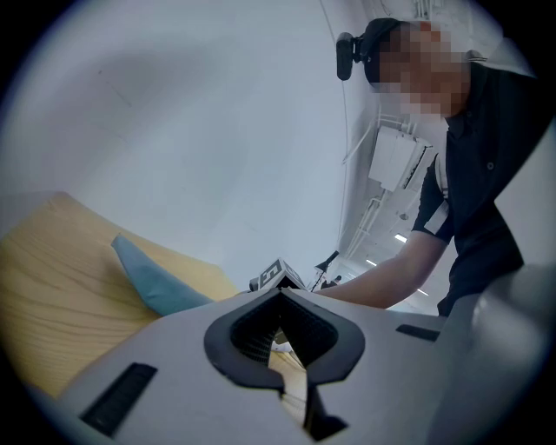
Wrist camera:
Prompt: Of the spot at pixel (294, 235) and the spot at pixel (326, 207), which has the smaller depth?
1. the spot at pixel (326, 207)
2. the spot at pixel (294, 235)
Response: 2.

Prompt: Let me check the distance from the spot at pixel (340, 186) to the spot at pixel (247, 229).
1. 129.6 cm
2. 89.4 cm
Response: 1.

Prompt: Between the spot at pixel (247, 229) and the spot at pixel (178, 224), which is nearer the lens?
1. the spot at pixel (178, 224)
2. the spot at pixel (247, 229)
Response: 1.

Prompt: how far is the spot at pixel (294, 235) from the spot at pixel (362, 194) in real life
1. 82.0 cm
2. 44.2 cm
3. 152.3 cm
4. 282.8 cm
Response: 4.

